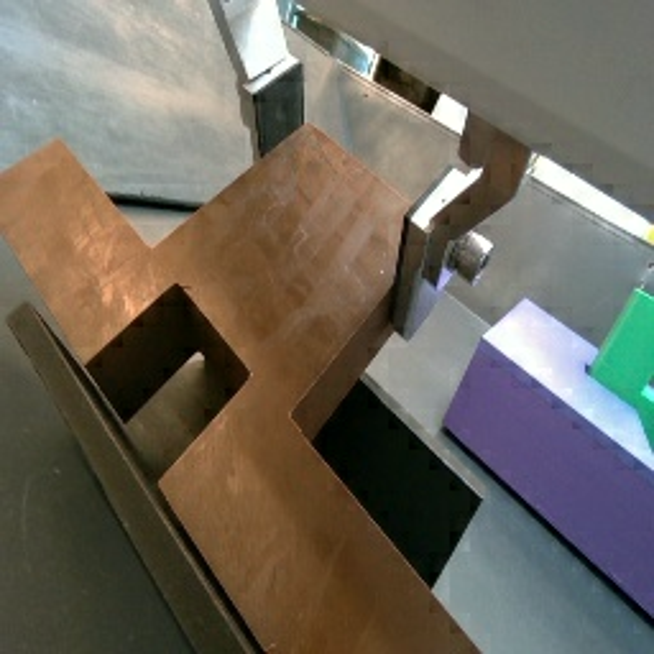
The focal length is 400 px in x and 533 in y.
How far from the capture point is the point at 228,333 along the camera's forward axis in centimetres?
11.2

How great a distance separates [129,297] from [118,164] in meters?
0.203

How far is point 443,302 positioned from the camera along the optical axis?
49.0 centimetres

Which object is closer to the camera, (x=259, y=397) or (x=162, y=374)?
(x=259, y=397)

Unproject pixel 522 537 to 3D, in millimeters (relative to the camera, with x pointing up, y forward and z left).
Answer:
(-85, 211, -108)

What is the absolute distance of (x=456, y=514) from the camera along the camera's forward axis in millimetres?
127

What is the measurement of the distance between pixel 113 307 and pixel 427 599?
10.0 cm

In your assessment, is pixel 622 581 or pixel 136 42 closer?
pixel 622 581

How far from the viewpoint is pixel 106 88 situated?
0.284 m

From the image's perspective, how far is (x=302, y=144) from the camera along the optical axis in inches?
5.93

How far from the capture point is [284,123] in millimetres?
154

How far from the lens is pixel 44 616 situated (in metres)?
0.098

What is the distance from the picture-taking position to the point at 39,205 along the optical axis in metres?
0.129

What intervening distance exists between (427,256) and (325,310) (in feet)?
0.103

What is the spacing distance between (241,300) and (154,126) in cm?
24.9

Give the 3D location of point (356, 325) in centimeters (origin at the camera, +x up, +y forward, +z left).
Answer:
(0.0, 11.6, -1.1)

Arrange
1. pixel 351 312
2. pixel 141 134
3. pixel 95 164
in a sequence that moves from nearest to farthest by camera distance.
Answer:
pixel 351 312 → pixel 95 164 → pixel 141 134

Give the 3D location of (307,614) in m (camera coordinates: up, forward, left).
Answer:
(-0.046, 0.083, 0.003)

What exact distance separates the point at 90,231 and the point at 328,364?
0.082 metres

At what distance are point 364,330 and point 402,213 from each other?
3.8cm

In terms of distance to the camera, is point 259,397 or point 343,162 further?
point 343,162

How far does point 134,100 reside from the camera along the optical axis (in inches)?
11.87

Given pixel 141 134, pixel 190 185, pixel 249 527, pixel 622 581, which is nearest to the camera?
pixel 249 527
